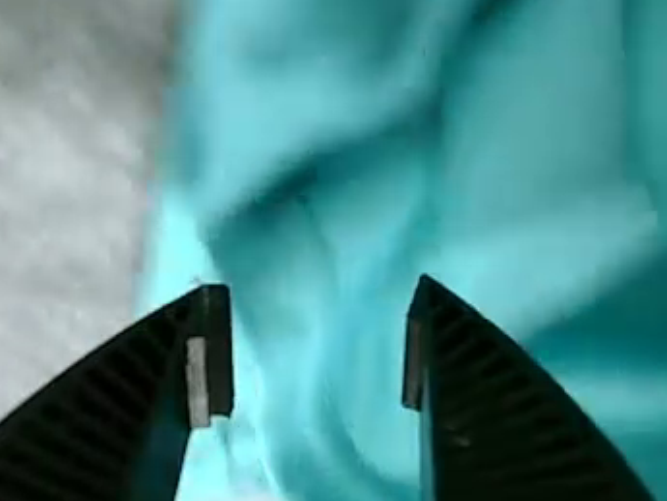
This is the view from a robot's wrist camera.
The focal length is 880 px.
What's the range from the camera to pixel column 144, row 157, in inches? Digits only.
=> 5.3
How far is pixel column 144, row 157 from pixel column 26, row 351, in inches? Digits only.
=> 1.8
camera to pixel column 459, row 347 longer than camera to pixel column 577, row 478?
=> Yes
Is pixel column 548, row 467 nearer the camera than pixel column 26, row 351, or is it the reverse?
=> pixel column 548, row 467
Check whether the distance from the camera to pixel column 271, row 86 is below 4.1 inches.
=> No
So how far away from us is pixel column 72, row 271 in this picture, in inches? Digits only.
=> 5.8
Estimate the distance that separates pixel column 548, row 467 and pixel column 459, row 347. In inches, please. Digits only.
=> 1.0
